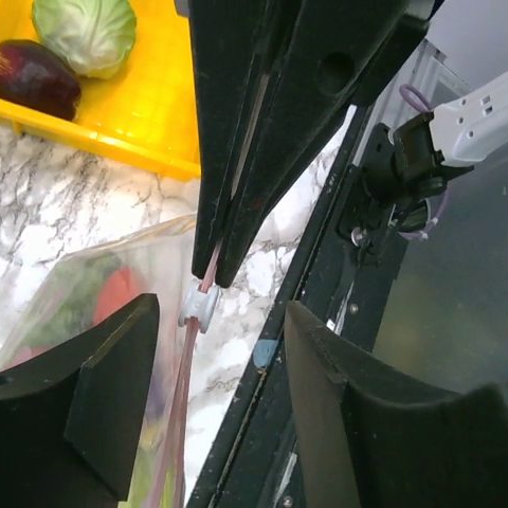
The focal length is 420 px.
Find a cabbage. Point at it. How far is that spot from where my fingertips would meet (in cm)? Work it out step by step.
Where the fingertips would meet: pixel (217, 311), depth ≈ 14.9 cm
Cabbage: pixel (90, 32), depth ≈ 39.3 cm
Ahead = object depth − fingertip depth = 39.3 − 14.9 = 24.4 cm
Right of the fingertips ≈ -13.3 cm
Down from the fingertips ≈ -23.6 cm
Straight-line distance = √(ahead² + right² + down²) = √(24.4² + (-13.3)² + (-23.6)²) = 36.5 cm
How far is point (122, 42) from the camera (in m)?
0.420
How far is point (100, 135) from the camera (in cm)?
39.4
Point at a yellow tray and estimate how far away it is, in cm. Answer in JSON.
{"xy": [138, 121], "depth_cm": 47.5}
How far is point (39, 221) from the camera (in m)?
0.416
